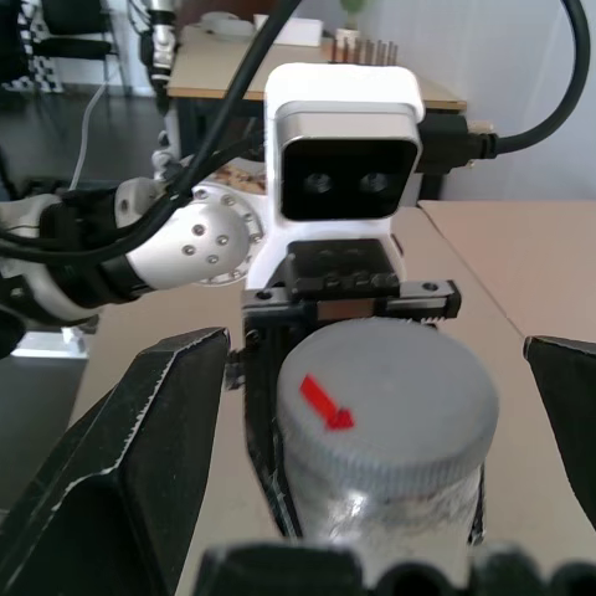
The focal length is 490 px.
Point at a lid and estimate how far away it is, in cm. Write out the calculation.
Position in the image: (386, 394)
Edges: (279, 399), (496, 417)
Span in the image = √((496 - 279)² + (417 - 399)²) = 218 px
Real span ≈ 4.4 cm
Distance = focal length · real span / span in the image = 490 · 4.4 / 218 = 9.9 cm
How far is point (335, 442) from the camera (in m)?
0.092
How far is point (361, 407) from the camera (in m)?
0.100
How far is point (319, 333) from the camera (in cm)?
12.2
